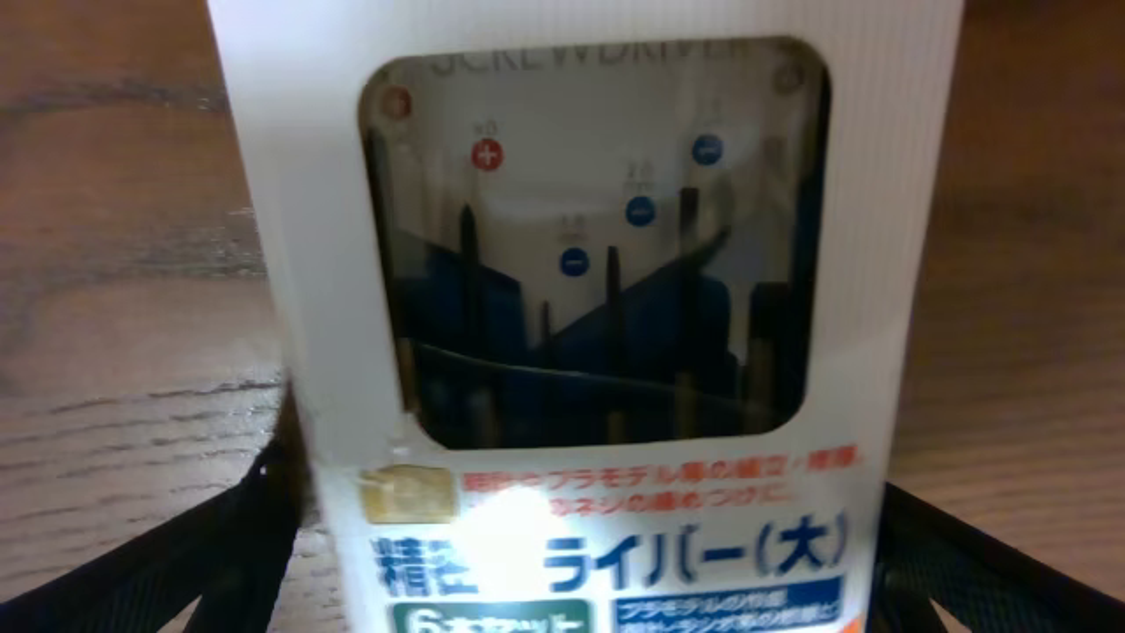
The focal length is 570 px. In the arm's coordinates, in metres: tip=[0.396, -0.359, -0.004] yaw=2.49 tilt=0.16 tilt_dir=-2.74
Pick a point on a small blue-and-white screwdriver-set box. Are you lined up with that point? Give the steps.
Small blue-and-white screwdriver-set box: at (591, 190)
Going straight down, the gripper lands at: (556, 523)
Error right in the image ≈ 0.005 m
Error up in the image ≈ 0.055 m
Image right, in the arm's axes = (cos(yaw), sin(yaw)) = (cos(2.49), sin(2.49)) = (-0.795, 0.606)
Image up, in the arm's axes = (-sin(yaw), cos(yaw)) = (-0.606, -0.795)
Move = error right * image right + error up * image up = 0.005 * (-0.795, 0.606) + 0.055 * (-0.606, -0.795) = (-0.037, -0.041) m
New position = tip + move = (0.396, -0.359) + (-0.037, -0.041) = (0.359, -0.400) m
Length of the move = sqrt((-0.037)^2 + (-0.041)^2) = 0.055 m
Lined up (within 0.02 m)? 0.055 >= 0.02, so no
